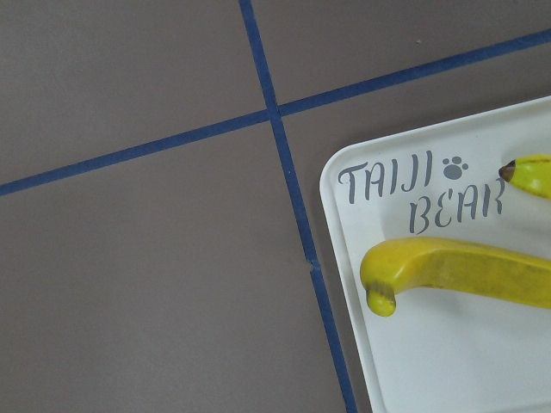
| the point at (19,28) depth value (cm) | 35.8 |
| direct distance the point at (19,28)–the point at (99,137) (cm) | 12.1 |
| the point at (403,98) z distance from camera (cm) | 33.0 |
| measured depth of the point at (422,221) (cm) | 33.8 |
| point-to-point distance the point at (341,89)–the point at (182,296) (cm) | 23.0 |
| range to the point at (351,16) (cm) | 32.7 |
